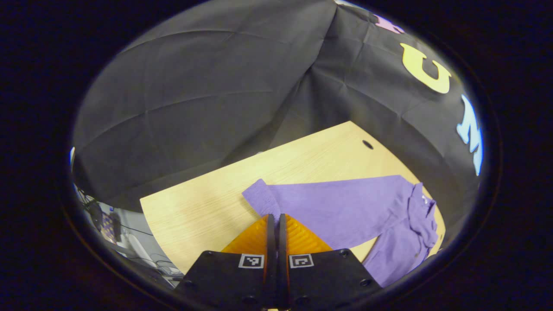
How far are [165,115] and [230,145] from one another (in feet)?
1.553

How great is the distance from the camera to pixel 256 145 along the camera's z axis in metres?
1.019

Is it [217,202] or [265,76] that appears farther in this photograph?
[265,76]

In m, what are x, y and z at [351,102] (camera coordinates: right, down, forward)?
(0.451, -0.376, 0.673)

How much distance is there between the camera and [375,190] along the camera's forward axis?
262mm

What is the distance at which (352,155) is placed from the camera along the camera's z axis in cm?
36.2

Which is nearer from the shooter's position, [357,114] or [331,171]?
[331,171]

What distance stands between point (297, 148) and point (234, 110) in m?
0.539

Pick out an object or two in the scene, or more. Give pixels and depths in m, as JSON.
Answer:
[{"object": "tabletop", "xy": [203, 211], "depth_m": 0.147}]

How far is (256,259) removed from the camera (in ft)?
0.201

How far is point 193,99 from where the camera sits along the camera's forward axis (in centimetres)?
48.7

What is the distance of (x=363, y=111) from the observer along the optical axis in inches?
24.80

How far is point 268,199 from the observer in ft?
0.544

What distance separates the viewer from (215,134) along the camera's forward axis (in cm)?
70.3

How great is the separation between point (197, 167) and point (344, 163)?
78.5 cm

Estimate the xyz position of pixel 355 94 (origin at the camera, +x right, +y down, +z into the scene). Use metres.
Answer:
(0.464, -0.425, 0.633)

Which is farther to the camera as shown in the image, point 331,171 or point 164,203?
point 331,171

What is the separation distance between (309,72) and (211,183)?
1028 mm
